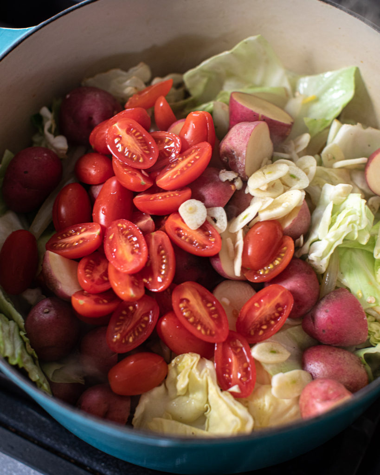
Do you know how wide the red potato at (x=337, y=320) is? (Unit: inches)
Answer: The red potato at (x=337, y=320): about 1.4 inches.
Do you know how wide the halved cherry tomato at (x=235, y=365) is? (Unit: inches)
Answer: The halved cherry tomato at (x=235, y=365): about 0.8 inches.
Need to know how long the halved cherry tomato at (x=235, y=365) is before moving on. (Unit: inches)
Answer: 1.4 inches or so.
